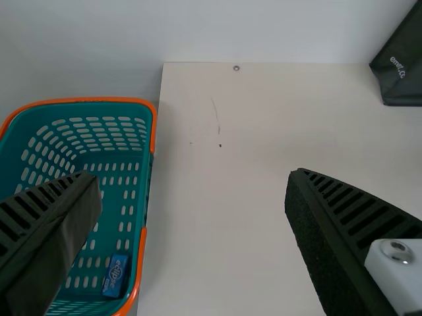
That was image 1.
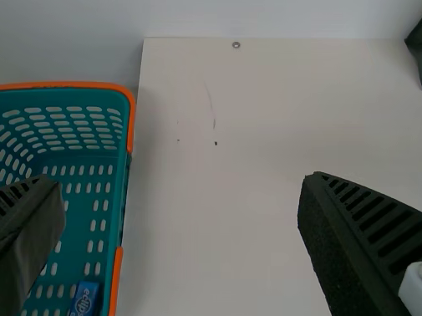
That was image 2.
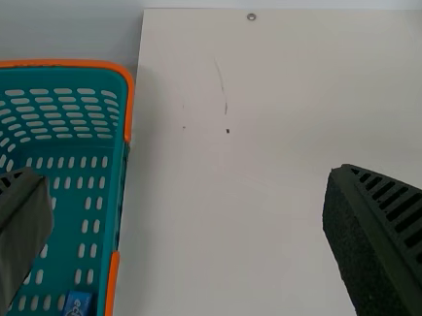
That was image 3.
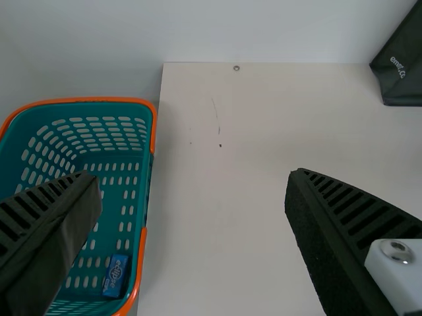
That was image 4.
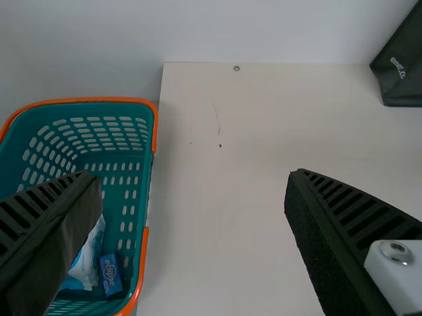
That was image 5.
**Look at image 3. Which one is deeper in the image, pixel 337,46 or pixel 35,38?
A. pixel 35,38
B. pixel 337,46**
A

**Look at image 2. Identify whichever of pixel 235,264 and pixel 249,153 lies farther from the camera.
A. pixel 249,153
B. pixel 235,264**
A

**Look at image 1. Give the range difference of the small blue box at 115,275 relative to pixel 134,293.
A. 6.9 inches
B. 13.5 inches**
A

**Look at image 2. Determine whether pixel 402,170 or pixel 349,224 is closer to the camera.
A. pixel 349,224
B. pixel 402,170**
A

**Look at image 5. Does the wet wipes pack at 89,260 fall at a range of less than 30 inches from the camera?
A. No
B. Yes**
B

